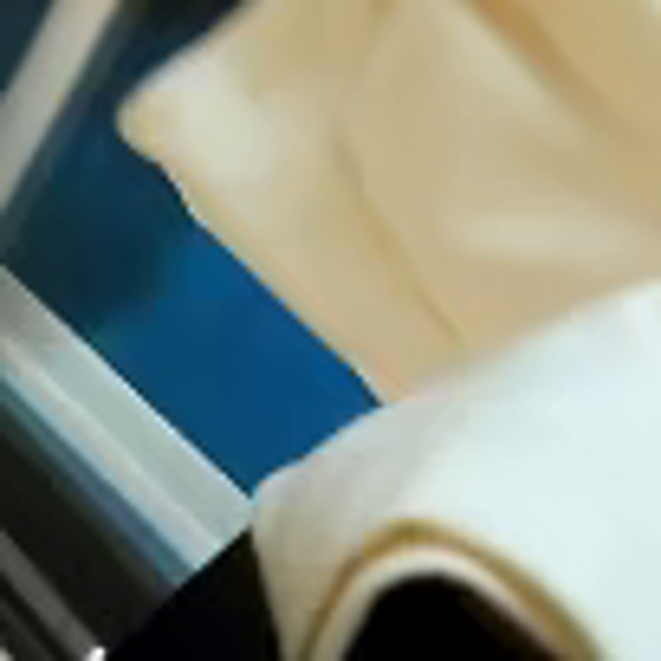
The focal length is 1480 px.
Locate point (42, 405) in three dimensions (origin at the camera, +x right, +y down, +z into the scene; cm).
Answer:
(-11.8, 3.0, 60.3)

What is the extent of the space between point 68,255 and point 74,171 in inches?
1.39

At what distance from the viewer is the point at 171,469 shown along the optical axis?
0.566 m

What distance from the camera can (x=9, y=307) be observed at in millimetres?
619

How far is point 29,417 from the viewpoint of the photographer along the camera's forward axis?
0.606 m

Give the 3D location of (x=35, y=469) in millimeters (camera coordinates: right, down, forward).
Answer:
(-120, 57, 599)

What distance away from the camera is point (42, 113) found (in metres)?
0.623

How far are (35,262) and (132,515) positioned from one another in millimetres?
118

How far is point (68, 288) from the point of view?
1.979ft

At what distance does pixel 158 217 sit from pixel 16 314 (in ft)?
0.265

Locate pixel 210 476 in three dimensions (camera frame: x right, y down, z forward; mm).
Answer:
(-45, 55, 555)

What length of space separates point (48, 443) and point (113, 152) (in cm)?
12.1

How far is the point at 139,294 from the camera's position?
58.5 centimetres

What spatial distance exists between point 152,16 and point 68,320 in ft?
0.418

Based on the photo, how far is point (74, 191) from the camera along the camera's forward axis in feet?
1.996

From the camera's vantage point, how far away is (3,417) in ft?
2.006

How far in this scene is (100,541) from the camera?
22.73 inches

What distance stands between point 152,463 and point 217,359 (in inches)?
1.93
